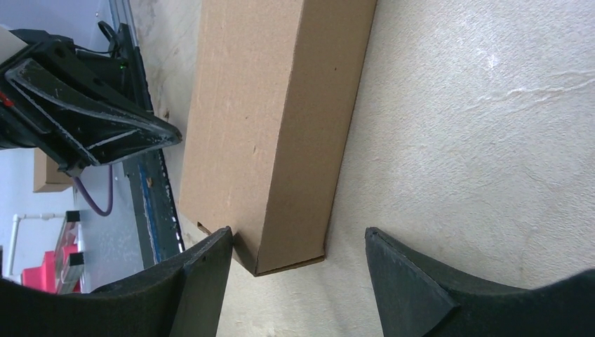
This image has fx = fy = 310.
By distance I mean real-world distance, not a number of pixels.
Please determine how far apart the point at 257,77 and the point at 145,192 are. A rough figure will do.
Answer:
32 cm
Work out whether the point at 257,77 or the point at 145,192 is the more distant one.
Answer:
The point at 145,192
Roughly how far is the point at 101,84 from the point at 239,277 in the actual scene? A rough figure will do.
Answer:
21 cm
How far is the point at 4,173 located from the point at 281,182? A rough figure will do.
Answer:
267 cm
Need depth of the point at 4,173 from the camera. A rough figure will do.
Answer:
197 cm
